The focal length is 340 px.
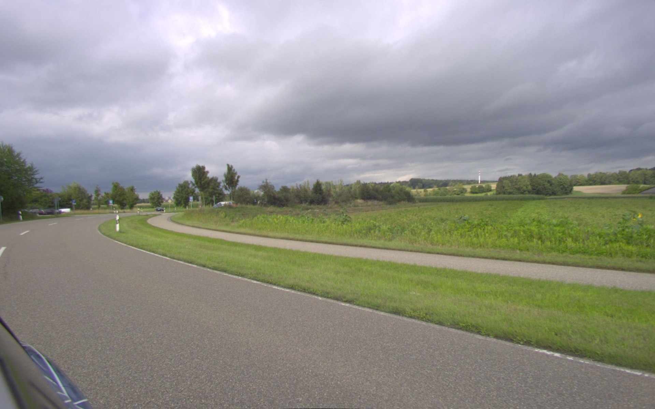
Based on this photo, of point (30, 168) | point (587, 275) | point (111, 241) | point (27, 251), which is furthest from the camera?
point (30, 168)

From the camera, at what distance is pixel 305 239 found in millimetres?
16181

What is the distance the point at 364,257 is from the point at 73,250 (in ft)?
36.1

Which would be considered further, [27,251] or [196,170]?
[196,170]

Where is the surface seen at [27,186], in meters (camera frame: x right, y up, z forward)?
(-38.67, 2.09, 44.57)

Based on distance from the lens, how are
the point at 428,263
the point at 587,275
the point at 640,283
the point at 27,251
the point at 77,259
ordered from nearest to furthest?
the point at 640,283 → the point at 587,275 → the point at 428,263 → the point at 77,259 → the point at 27,251

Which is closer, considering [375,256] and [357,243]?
[375,256]

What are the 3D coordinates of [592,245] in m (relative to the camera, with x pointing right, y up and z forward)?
(7.94, -1.20, 10.01)

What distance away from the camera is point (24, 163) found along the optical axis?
149 feet

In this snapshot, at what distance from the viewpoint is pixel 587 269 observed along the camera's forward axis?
26.9ft

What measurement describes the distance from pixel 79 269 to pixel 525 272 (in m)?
10.9

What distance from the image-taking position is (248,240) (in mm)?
17208

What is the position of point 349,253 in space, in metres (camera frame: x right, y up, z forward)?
(0.96, -1.69, 11.87)

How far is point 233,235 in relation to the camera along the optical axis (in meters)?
20.6

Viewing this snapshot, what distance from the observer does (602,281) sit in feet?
22.4

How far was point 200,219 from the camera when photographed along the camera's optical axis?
106 feet

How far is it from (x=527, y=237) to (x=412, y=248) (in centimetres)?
385

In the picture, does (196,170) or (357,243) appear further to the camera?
(196,170)

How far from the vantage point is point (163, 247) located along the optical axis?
13512 millimetres

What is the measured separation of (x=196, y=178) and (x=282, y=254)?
44053mm

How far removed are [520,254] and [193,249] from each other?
1163cm

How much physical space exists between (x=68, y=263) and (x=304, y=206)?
218 feet

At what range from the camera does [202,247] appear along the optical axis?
13632 mm
